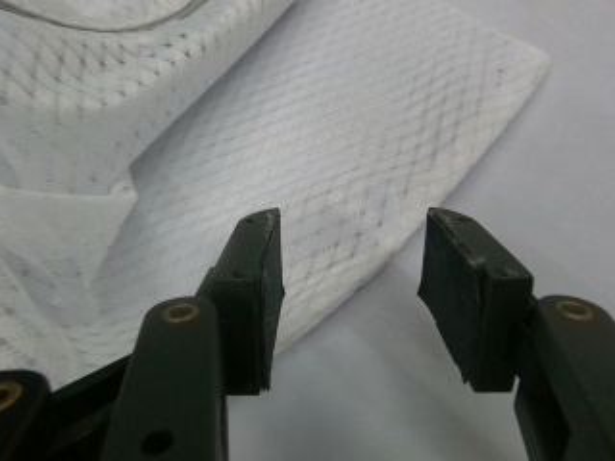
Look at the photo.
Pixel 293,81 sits 0.173 meters from the camera.
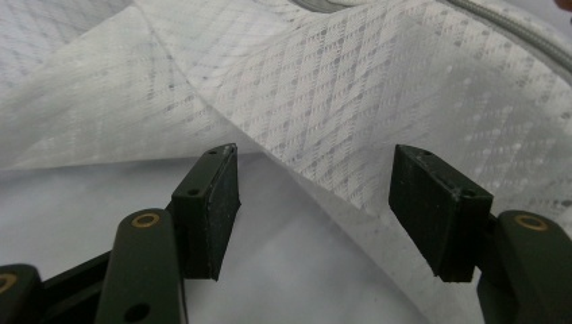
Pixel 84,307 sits 0.060 meters from the camera.
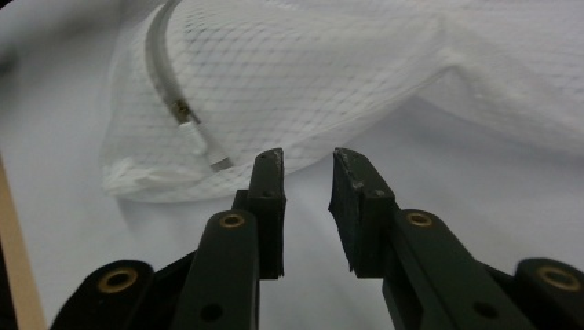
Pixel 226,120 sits 0.160 meters from the camera.
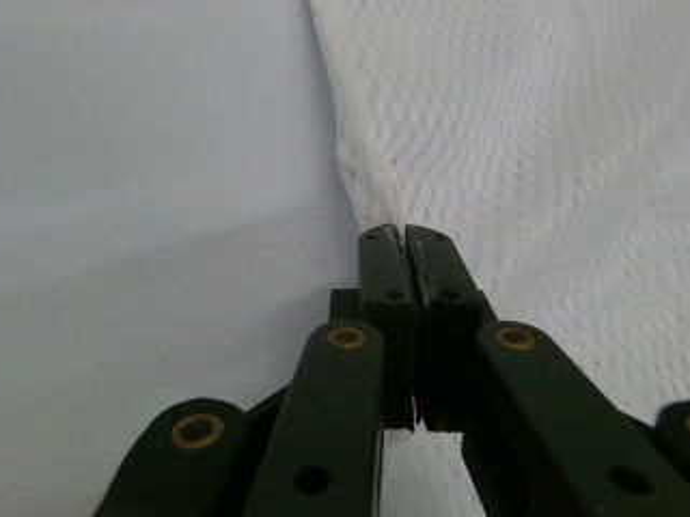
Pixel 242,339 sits 0.128 meters from the camera.
